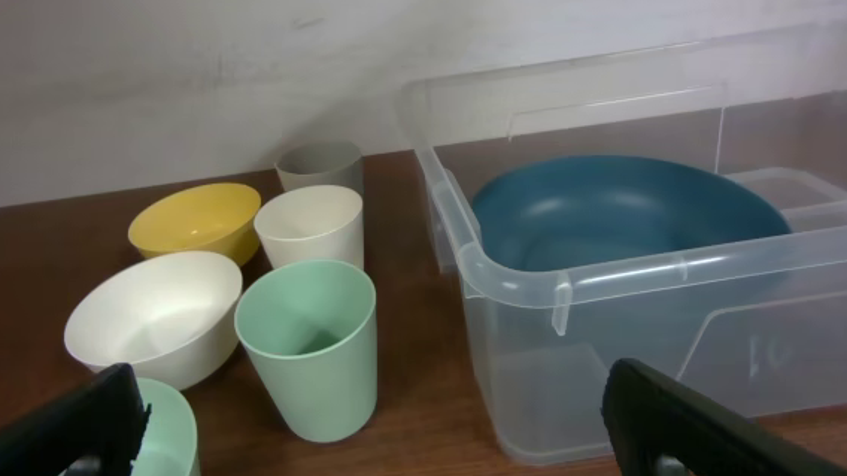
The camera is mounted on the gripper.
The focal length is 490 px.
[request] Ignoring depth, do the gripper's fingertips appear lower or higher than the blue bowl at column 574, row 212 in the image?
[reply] lower
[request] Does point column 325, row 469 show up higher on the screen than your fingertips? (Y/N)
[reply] N
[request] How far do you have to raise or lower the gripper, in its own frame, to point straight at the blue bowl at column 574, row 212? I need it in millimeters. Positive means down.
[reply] +106
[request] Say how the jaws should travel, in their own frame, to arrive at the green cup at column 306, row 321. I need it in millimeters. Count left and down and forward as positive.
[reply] +44, +116, +167
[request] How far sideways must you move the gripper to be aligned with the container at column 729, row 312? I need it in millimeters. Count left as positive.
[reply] -139
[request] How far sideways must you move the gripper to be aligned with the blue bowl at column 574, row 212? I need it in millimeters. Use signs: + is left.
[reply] -166
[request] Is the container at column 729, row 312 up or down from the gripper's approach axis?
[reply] down
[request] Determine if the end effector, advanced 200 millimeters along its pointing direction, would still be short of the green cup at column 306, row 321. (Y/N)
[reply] N
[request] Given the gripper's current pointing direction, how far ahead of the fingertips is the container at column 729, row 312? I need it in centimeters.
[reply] 8.3
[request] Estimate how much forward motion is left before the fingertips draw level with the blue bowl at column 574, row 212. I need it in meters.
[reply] 0.300
